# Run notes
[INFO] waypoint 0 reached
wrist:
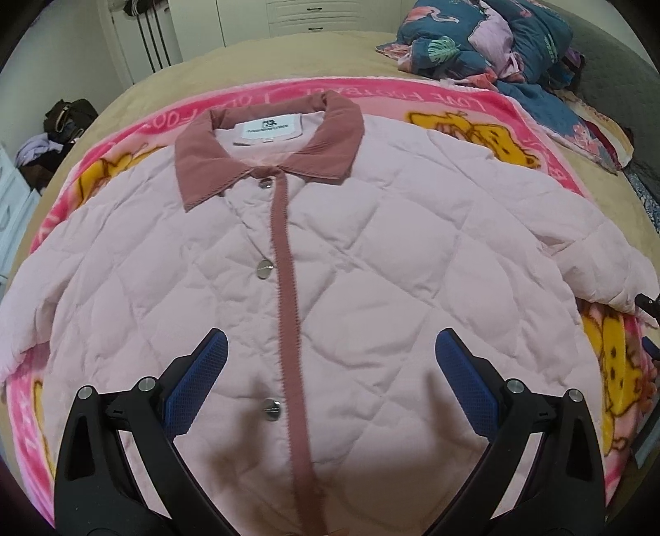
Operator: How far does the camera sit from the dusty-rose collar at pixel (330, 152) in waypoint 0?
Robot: 0.242 m
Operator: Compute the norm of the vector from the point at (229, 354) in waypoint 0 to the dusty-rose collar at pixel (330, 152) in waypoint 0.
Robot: 0.206 m
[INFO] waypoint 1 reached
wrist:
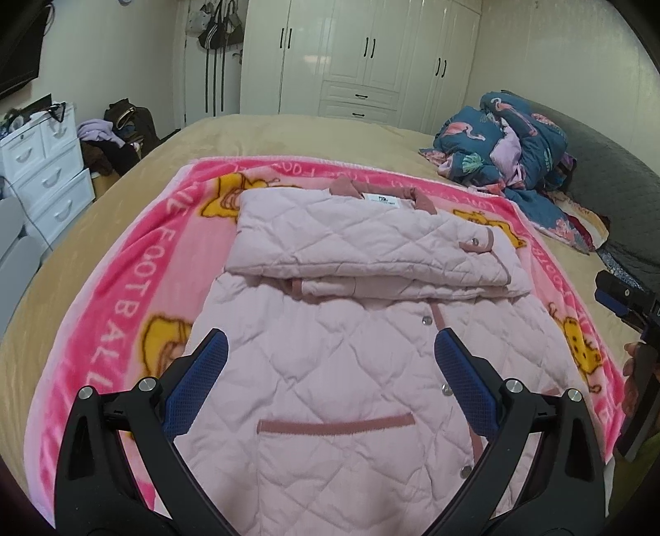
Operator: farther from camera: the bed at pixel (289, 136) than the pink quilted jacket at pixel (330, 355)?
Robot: yes
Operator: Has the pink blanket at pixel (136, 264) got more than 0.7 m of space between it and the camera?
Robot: no
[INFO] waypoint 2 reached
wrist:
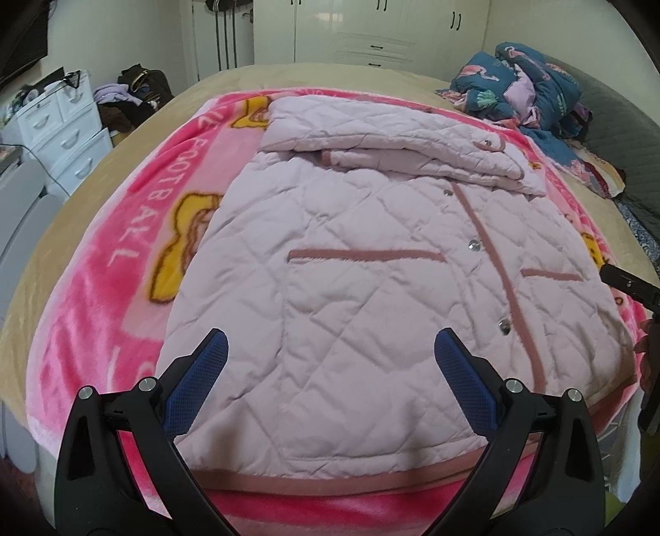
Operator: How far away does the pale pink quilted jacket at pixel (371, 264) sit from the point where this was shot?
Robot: 0.213 m
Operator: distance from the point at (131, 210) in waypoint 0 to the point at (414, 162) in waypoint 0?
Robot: 0.316 m
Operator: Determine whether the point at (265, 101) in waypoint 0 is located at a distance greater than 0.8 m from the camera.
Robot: no
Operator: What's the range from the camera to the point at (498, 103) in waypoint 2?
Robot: 0.683 m
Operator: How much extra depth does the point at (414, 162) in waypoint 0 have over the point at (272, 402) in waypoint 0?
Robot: 0.103 m
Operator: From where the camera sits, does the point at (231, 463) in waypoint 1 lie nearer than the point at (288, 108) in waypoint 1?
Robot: yes
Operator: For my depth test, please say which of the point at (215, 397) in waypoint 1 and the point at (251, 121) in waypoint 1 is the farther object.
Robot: the point at (251, 121) in waypoint 1
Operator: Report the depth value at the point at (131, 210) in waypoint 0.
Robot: 0.218 m
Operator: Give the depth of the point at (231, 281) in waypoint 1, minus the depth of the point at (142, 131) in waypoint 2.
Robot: -0.214 m
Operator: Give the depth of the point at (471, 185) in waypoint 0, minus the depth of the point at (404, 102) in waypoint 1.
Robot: -2.016 m
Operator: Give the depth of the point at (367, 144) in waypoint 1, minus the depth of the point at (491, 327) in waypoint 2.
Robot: 0.876 m
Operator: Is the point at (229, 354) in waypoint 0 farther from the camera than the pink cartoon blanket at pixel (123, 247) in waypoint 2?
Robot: no
